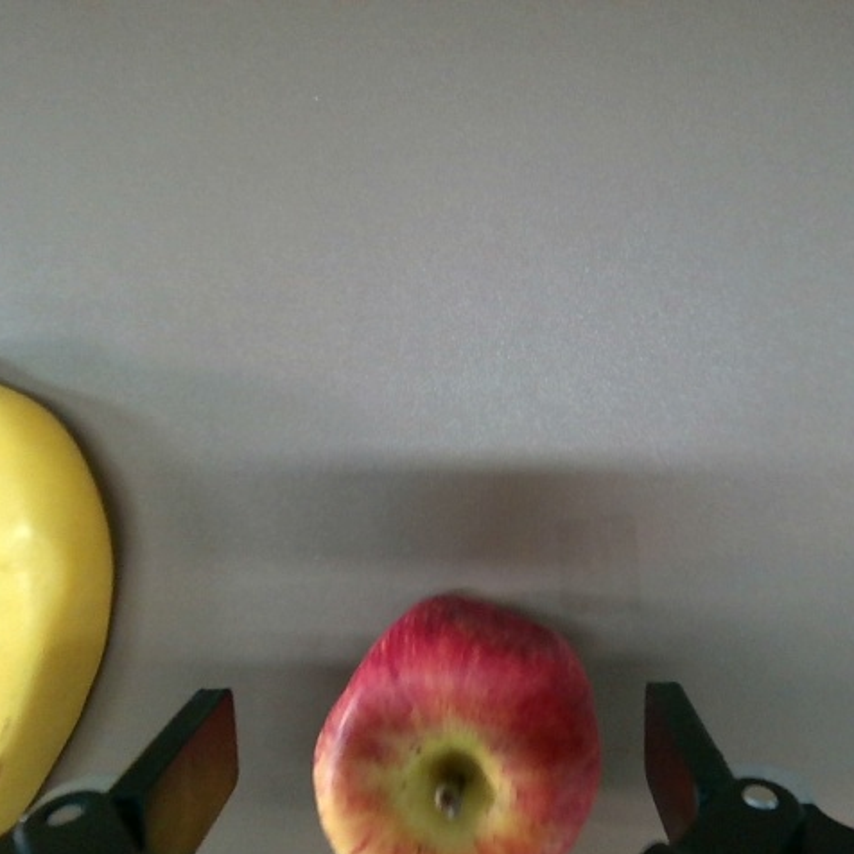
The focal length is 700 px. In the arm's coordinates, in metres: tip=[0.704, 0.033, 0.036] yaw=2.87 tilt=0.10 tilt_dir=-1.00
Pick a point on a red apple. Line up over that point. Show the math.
Red apple: at (456, 756)
Where the gripper would land: (444, 701)
Offset right in the picture ≈ 0.003 m
Offset up in the picture ≈ -0.011 m
Picture right, in the arm's axes = (cos(yaw), sin(yaw)) = (cos(2.87), sin(2.87)) = (-0.963, 0.268)
Picture up, in the arm's axes = (-sin(yaw), cos(yaw)) = (-0.268, -0.963)
Move = offset right * picture right + offset up * picture up = 0.003 * (-0.963, 0.268) + (-0.011) * (-0.268, -0.963) = (0.000, 0.011) m
New position = tip + move = (0.704, 0.033) + (0.000, 0.011) = (0.704, 0.044) m
Length of the move = sqrt(0.000^2 + 0.011^2) = 0.011 m
Lined up before the move (within 0.02 m)? 0.011 < 0.02, so yes
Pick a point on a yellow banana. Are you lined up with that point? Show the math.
Yellow banana: at (6, 610)
Where the gripper would land: (444, 701)
Offset right in the picture ≈ -0.121 m
Offset up in the picture ≈ 0.017 m
Picture right, in the arm's axes = (cos(yaw), sin(yaw)) = (cos(2.87), sin(2.87)) = (-0.963, 0.268)
Picture up, in the arm's axes = (-sin(yaw), cos(yaw)) = (-0.268, -0.963)
Move = offset right * picture right + offset up * picture up = -0.121 * (-0.963, 0.268) + 0.017 * (-0.268, -0.963) = (0.112, -0.049) m
New position = tip + move = (0.704, 0.033) + (0.112, -0.049) = (0.816, -0.016) m
Length of the move = sqrt(0.112^2 + (-0.049)^2) = 0.122 m
Lined up (within 0.02 m)? 0.122 >= 0.02, so no
